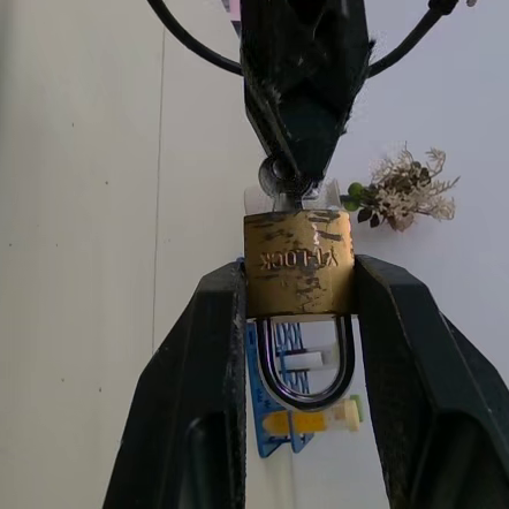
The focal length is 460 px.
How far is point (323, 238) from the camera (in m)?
0.10
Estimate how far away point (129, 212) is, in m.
0.35
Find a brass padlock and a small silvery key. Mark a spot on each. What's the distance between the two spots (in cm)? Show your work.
Brass padlock: pixel (298, 263), depth ~ 9.8 cm
Small silvery key: pixel (287, 192), depth ~ 10.4 cm
Gap across the image ~ 1.6 cm
Depth gap = 10.4 - 9.8 = 0.6 cm
Straight-line distance = sqrt(gap across the image**2 + depth gap**2) = sqrt(1.6**2 + 0.6**2) = 1.7 cm
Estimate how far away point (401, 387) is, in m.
0.07
